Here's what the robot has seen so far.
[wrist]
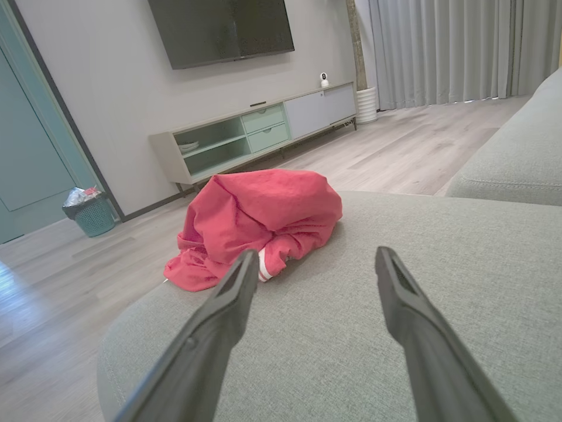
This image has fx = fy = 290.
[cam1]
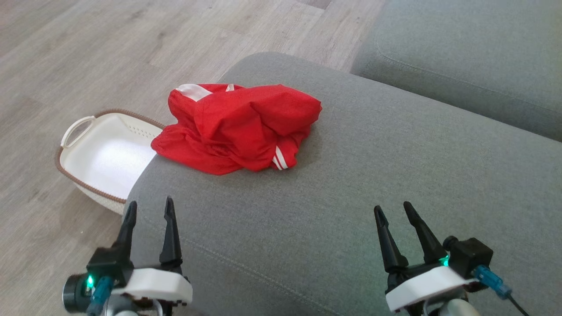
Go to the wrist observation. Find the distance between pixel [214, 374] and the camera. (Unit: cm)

It's 6.8 centimeters away.

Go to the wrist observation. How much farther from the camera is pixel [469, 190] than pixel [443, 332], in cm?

Roughly 47.0 centimeters farther from the camera.

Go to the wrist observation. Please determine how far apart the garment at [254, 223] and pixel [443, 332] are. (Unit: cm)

I'd say 29.7 centimeters.

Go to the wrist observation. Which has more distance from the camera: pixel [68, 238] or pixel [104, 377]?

I'd go with pixel [68, 238].

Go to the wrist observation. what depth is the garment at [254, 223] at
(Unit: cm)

I'd estimate 35.2 centimeters.

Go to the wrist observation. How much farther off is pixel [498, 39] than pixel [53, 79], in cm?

86.3 centimeters behind.

